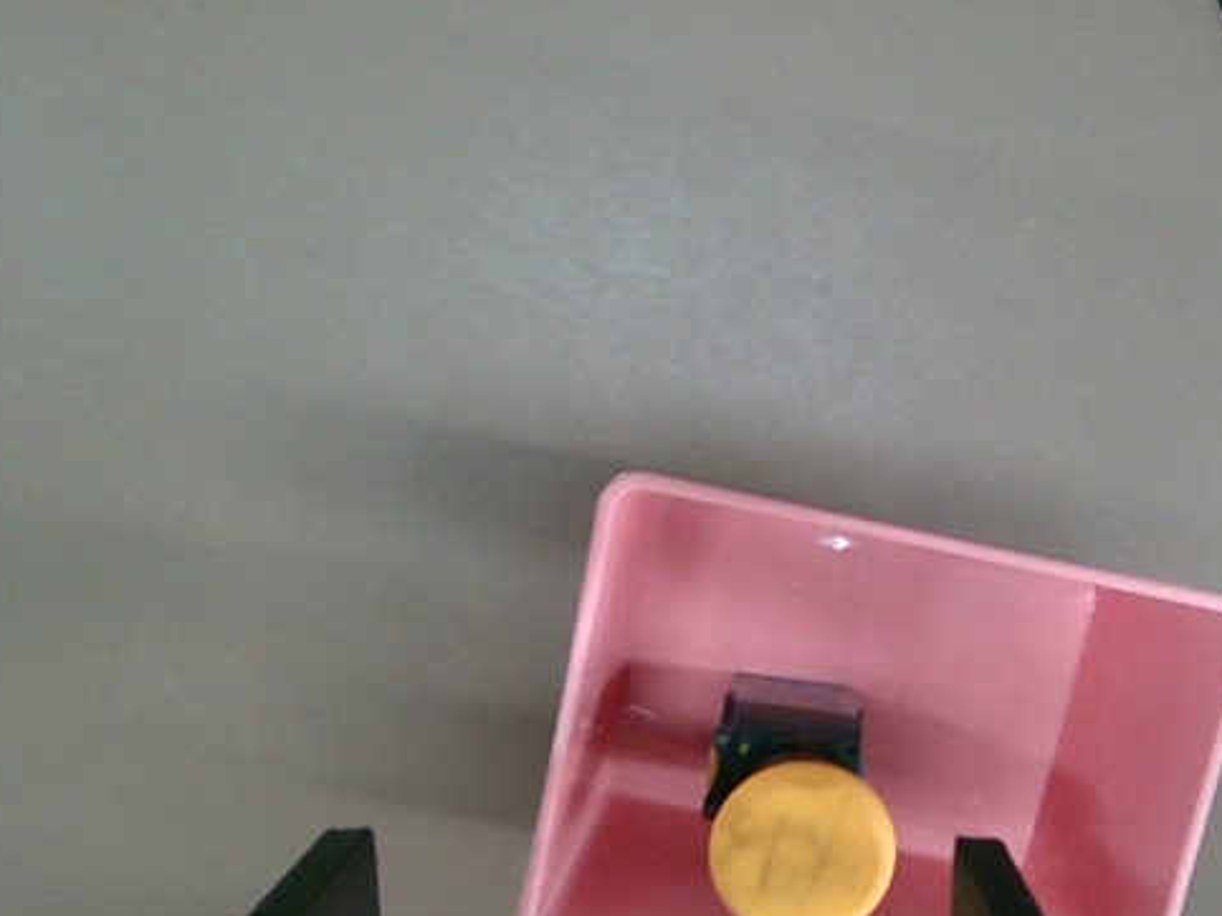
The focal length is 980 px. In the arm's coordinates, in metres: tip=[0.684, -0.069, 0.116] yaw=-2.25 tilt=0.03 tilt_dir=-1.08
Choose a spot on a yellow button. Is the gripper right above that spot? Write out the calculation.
Yellow button: at (798, 856)
Spot straight below the gripper: (691, 679)
Offset right in the image ≈ 0.023 m
Offset up in the image ≈ -0.016 m
Image right, in the arm's axes = (cos(yaw), sin(yaw)) = (cos(-2.25), sin(-2.25)) = (-0.628, -0.778)
Image up, in the arm's axes = (-sin(yaw), cos(yaw)) = (0.778, -0.628)
Move = offset right × image right + offset up × image up = 0.023 × (-0.628, -0.778) + (-0.016) × (0.778, -0.628) = (-0.027, -0.008) m
Goal = tip + move = (0.684, -0.069) + (-0.027, -0.008) = (0.657, -0.077) m
Distance to move = √((-0.027)² + (-0.008)²) = 0.028 m
Lined up (within 0.02 m)? 0.028 ≥ 0.02, so no
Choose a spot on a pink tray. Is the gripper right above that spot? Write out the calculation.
Pink tray: at (1134, 755)
Spot straight below the gripper: (691, 679)
Offset right in the image ≈ 0.110 m
Offset up in the image ≈ -0.011 m
Image right, in the arm's axes = (cos(yaw), sin(yaw)) = (cos(-2.25), sin(-2.25)) = (-0.628, -0.778)
Image up, in the arm's axes = (-sin(yaw), cos(yaw)) = (0.778, -0.628)
Move = offset right × image right + offset up × image up = 0.110 × (-0.628, -0.778) + (-0.011) × (0.778, -0.628) = (-0.078, -0.079) m
Goal = tip + move = (0.684, -0.069) + (-0.078, -0.079) = (0.606, -0.148) m
Distance to move = √((-0.078)² + (-0.079)²) = 0.111 m
Lined up (within 0.02 m)? 0.111 ≥ 0.02, so no
